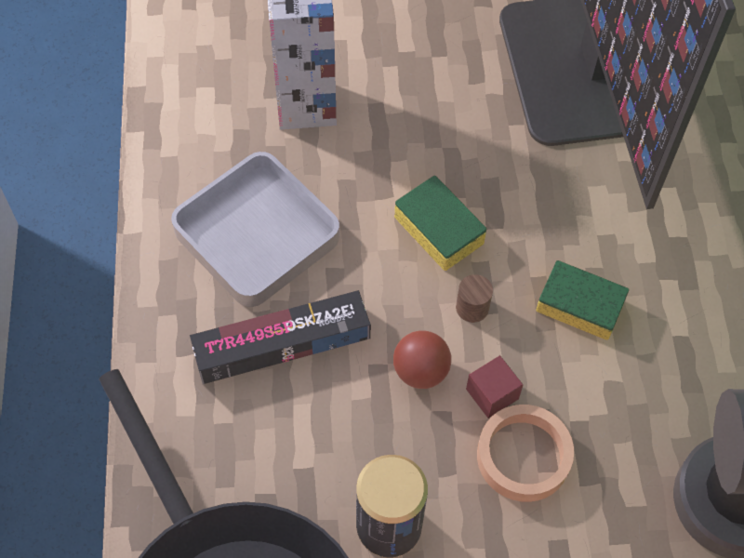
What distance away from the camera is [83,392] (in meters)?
2.025

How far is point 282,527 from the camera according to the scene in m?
1.182

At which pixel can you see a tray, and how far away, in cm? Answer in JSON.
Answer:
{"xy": [256, 228], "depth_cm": 137.2}

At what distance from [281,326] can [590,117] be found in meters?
0.465

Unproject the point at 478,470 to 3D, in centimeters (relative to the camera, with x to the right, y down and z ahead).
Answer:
(11.0, 19.7, 124.0)

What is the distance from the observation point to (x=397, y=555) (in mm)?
1188

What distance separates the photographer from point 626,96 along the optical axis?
131.1 centimetres

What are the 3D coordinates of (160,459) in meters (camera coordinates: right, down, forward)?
(-0.209, 0.178, 1.184)

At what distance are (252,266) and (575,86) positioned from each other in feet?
1.500

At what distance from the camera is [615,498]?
1.227m

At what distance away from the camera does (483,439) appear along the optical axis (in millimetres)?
1230

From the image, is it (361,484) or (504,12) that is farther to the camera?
(504,12)

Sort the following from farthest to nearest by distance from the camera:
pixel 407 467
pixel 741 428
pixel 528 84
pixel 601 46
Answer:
pixel 528 84, pixel 601 46, pixel 407 467, pixel 741 428

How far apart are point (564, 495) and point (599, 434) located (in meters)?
0.078

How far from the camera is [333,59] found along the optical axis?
1334mm

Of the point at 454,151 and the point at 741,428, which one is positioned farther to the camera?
the point at 454,151

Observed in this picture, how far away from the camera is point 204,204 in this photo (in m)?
1.383

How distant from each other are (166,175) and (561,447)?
55.4 centimetres
